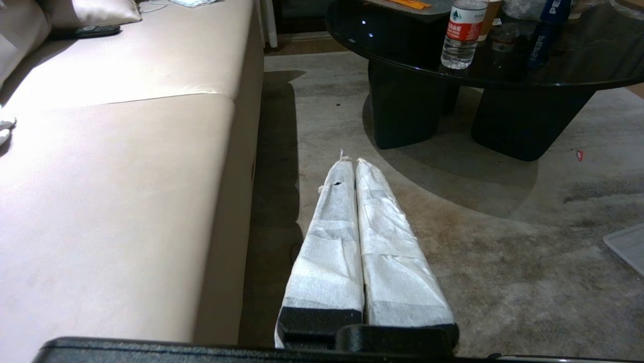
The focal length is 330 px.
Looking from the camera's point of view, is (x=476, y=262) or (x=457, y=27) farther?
(x=476, y=262)

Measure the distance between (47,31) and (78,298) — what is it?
37.72 inches

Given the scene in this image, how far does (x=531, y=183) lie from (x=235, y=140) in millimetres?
956

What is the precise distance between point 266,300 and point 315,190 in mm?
395

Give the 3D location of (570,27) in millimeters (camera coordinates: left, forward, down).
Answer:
(-682, 880, -438)

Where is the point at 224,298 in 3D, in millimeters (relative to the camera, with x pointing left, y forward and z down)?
(139, 463, 157)

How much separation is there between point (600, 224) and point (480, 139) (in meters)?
0.45

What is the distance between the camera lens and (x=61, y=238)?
0.39m

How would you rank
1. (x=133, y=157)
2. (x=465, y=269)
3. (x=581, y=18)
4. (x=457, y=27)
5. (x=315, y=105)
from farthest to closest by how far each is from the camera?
(x=315, y=105) > (x=581, y=18) > (x=465, y=269) > (x=457, y=27) > (x=133, y=157)

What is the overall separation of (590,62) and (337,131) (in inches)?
31.34

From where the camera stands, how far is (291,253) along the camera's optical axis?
0.89 meters

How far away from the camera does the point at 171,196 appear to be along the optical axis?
1.466 feet

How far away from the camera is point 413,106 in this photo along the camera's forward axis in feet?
3.55

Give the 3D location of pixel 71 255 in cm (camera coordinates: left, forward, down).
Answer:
(28.9, 37.3, 7.8)

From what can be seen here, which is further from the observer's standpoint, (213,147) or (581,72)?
(581,72)

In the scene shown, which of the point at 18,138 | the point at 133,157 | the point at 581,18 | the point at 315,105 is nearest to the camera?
the point at 133,157

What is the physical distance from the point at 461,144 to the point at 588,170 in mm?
416

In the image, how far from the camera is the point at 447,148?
47.21 inches

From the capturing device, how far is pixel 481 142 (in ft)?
3.96

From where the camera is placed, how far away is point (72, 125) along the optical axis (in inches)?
23.00

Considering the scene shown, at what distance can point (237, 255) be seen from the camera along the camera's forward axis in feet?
1.91

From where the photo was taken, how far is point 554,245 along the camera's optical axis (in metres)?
0.88

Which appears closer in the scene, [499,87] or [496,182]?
[499,87]
